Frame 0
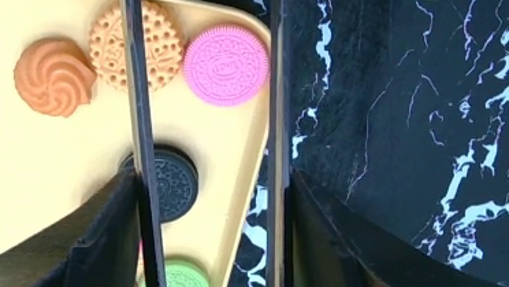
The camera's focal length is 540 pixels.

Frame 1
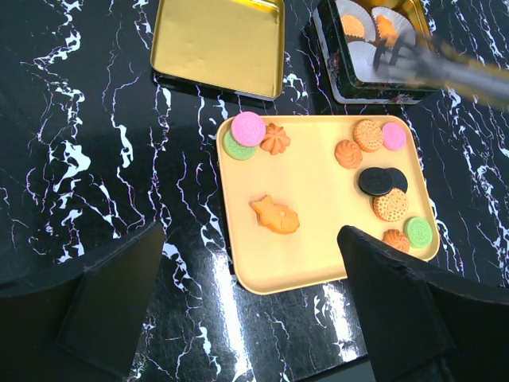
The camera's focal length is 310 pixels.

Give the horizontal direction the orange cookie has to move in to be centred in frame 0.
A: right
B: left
A

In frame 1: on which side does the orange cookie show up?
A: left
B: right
B

